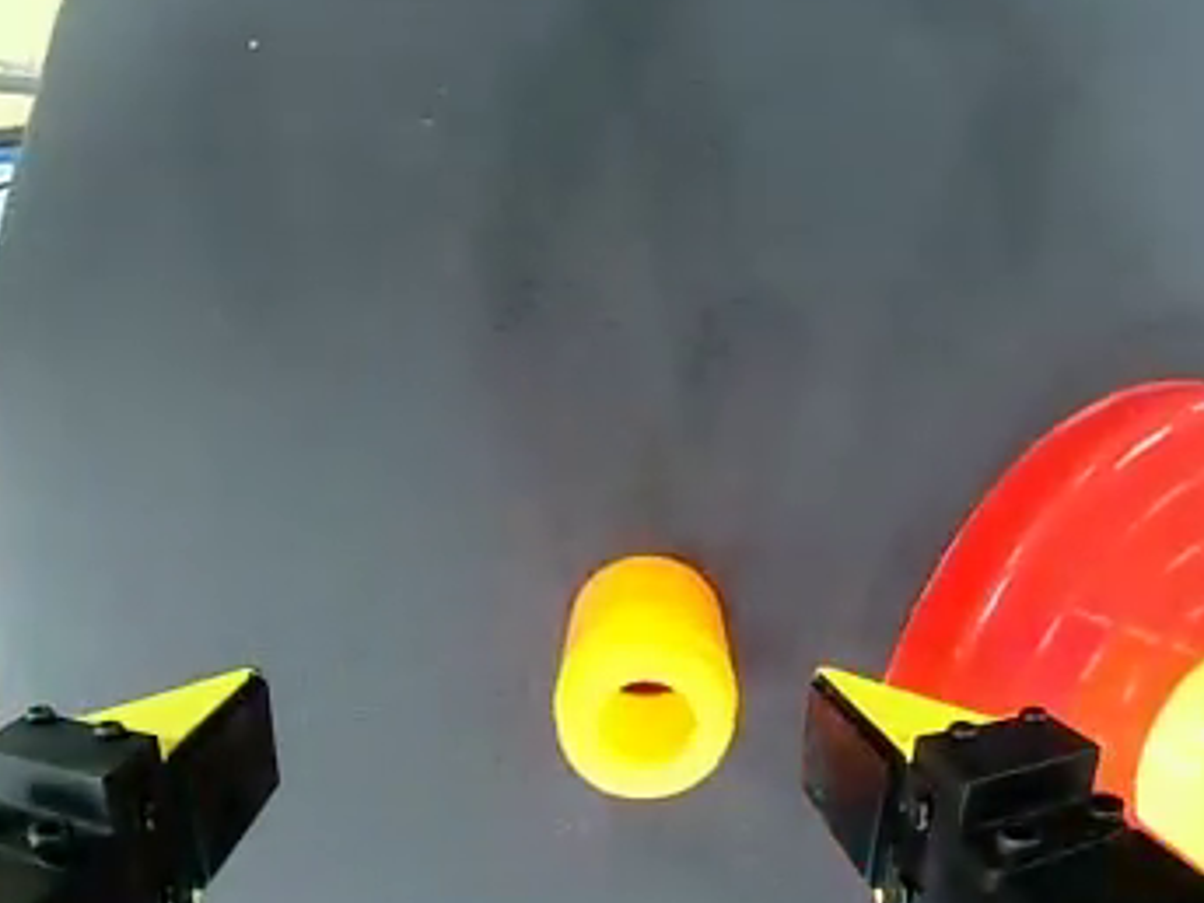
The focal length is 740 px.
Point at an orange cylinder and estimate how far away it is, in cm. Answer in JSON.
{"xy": [649, 684], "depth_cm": 9.9}
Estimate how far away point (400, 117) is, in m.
0.158
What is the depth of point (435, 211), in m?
0.157
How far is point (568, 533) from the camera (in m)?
0.153
